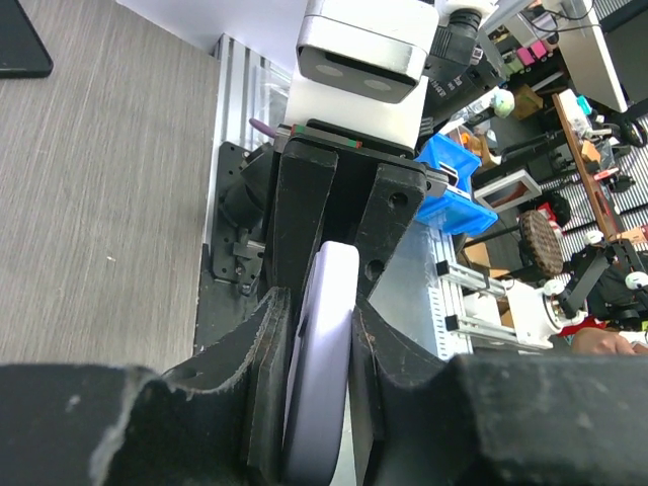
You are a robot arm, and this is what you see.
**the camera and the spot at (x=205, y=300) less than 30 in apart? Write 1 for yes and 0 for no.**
1

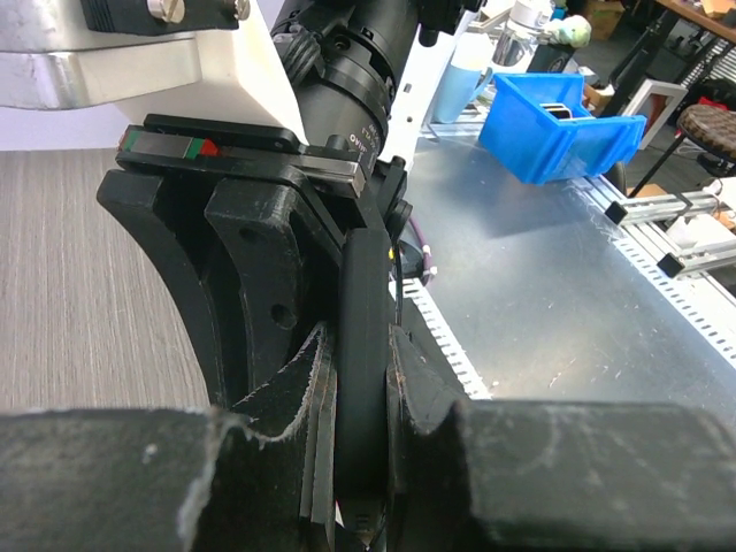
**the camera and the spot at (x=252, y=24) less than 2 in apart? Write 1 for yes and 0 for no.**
0

